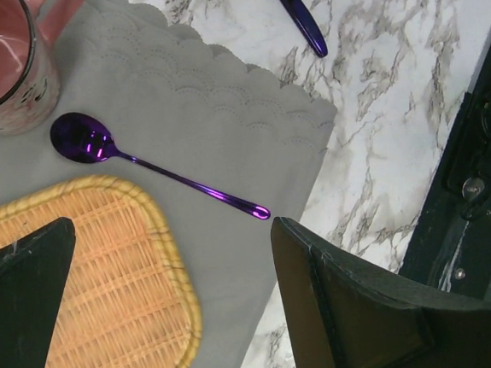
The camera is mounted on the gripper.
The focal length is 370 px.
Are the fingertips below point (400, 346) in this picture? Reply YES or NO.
NO
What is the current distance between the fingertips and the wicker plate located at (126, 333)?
Approx. 21.8 cm
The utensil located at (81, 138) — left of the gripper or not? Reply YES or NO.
YES
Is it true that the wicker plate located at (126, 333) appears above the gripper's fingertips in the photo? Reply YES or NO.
NO
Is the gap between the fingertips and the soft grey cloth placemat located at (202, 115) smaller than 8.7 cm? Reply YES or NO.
NO
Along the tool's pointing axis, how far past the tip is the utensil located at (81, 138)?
Approx. 13.5 cm
